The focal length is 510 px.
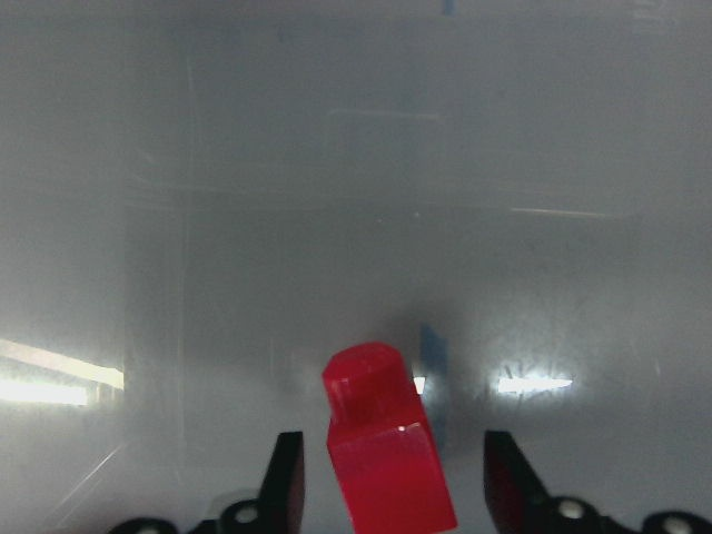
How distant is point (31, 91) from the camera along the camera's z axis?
178mm

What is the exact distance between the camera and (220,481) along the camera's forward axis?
7.65 inches

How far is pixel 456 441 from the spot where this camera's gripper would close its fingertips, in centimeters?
4.0

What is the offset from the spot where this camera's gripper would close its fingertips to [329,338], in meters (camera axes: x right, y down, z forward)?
(-0.023, -0.032, 0.027)

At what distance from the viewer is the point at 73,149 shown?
18.0 cm

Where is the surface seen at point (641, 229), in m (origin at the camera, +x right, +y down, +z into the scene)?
(0.099, -0.013, 0.182)

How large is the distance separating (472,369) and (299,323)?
0.07m

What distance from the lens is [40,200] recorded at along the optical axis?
0.18 meters

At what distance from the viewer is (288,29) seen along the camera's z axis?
17.5cm

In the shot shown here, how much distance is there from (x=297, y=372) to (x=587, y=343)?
10.6 centimetres

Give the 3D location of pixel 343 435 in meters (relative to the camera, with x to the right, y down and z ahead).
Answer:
(-0.005, 0.050, 0.151)

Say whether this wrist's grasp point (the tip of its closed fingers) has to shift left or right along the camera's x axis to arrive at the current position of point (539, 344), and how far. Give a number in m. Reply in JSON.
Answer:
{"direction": "right", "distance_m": 0.053}

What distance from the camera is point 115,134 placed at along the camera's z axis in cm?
18.0

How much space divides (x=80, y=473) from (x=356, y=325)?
12.0 centimetres

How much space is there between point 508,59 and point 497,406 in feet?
0.41

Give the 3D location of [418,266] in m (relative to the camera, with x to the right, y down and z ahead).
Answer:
(0.021, 0.000, 0.184)

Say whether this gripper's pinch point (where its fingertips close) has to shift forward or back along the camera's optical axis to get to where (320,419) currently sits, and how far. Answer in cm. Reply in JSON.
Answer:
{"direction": "forward", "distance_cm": 3.1}

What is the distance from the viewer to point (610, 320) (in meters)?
0.19

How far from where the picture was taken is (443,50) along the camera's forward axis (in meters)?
0.17

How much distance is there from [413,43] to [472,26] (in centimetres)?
2.1

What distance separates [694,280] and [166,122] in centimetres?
19.5

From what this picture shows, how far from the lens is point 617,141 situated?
17.8 centimetres
